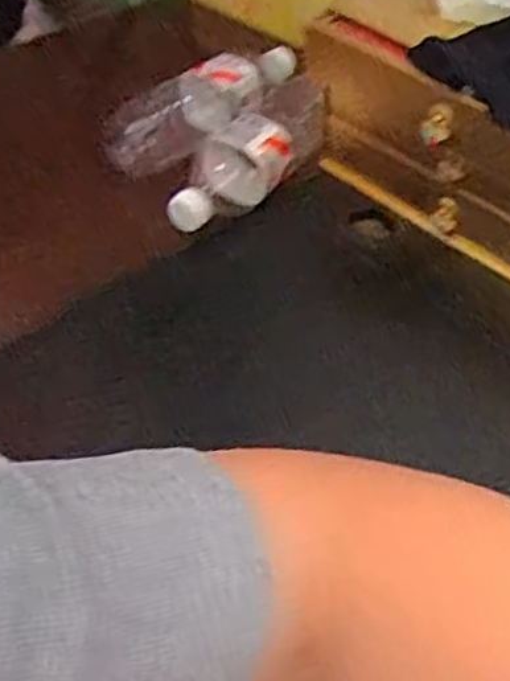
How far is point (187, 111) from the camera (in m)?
0.787
